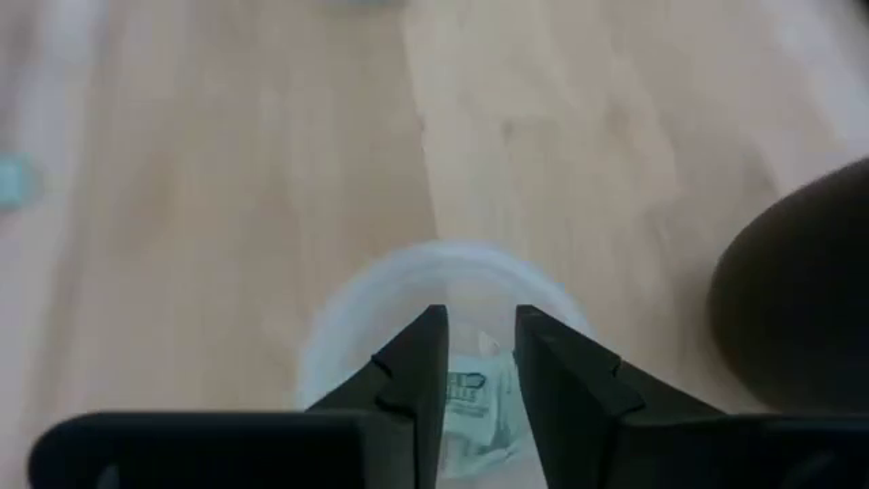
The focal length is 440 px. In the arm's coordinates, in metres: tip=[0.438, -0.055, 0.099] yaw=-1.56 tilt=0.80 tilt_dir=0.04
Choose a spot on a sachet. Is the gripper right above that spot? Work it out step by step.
Sachet: pixel (473, 391)
Going straight down, the gripper lands at: (468, 378)
Gap right in the picture: about 0.001 m
Gap up in the picture: about -0.005 m
Picture right, in the arm's axes = (cos(yaw), sin(yaw)) = (cos(-1.56), sin(-1.56)) = (0.011, -1.000)
Picture up, in the arm's axes = (-sin(yaw), cos(yaw)) = (1.000, 0.011)
Move = gap right * picture right + gap up * picture up = 0.001 * (0.011, -1.000) + (-0.005) * (1.000, 0.011) = (-0.005, -0.001) m
Target = tip + move = (0.438, -0.055) + (-0.005, -0.001) = (0.433, -0.056) m
Length of the move = sqrt((-0.005)^2 + (-0.001)^2) = 0.005 m
Lined up (within 0.02 m)? 0.005 < 0.02, so yes
